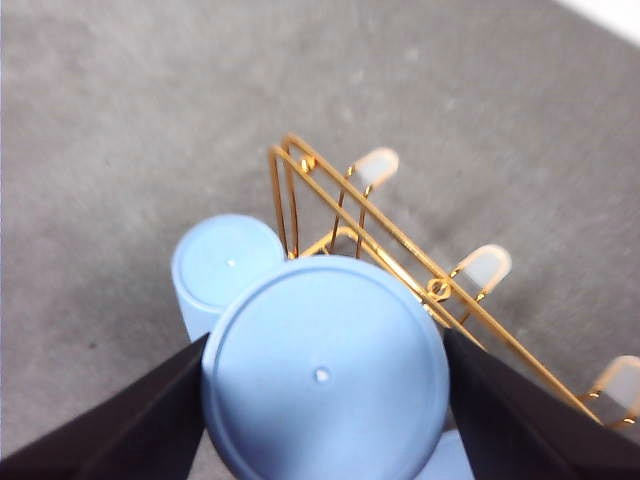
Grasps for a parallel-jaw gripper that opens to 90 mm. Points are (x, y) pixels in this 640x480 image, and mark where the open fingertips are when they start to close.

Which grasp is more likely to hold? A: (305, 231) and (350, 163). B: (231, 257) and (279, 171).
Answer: A

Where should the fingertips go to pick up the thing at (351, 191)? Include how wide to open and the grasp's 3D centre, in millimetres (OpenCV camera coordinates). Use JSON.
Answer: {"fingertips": [[368, 242], [385, 209]], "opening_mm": 26, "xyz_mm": [30, -8, 277]}

